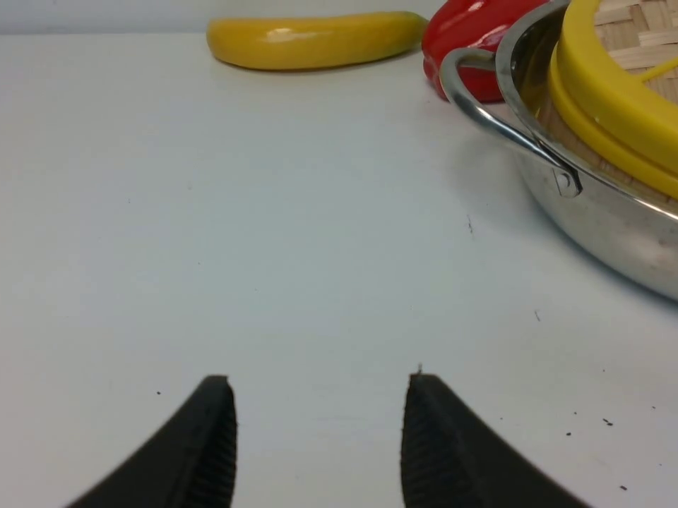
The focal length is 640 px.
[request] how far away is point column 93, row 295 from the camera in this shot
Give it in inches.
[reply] 12.1 in
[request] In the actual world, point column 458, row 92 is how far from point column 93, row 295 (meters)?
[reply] 0.202 m
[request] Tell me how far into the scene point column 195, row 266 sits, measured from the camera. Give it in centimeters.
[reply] 32.5 cm
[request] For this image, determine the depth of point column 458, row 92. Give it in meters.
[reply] 0.309 m
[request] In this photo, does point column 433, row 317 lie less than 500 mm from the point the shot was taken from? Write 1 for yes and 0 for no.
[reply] 1
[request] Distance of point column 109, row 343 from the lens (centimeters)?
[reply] 28.6 cm
